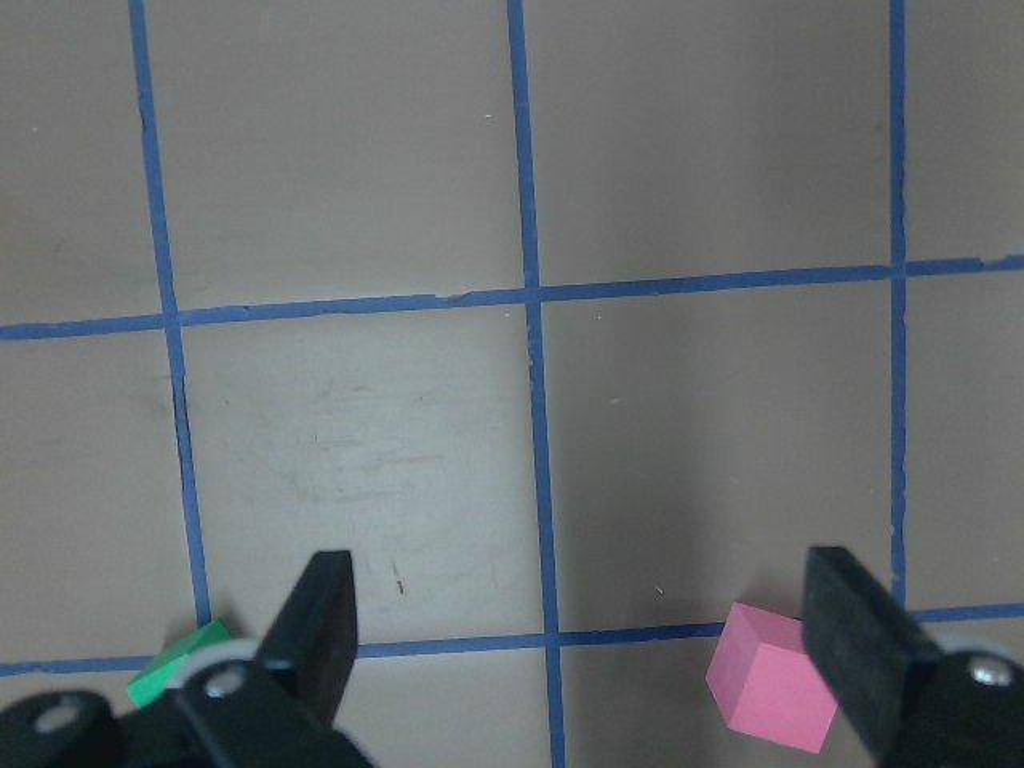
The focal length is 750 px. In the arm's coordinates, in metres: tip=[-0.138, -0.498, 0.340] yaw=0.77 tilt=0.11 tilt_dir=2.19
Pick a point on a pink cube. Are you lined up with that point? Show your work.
Pink cube: pixel (773, 696)
Going straight down, the gripper lands at: (546, 392)
Gap right in the image ≈ 0.134 m
Gap up in the image ≈ -0.183 m
Image right, in the arm's axes = (cos(yaw), sin(yaw)) = (cos(0.77), sin(0.77)) = (0.718, 0.696)
Image up, in the arm's axes = (-sin(yaw), cos(yaw)) = (-0.696, 0.718)
Move = gap right × image right + gap up × image up = 0.134 × (0.718, 0.696) + (-0.183) × (-0.696, 0.718) = (0.224, -0.038) m
Target = tip + move = (-0.138, -0.498) + (0.224, -0.038) = (0.086, -0.536) m
Distance to move = √(0.224² + (-0.038)²) = 0.227 m
Lined up (within 0.02 m)? 0.227 ≥ 0.02, so no
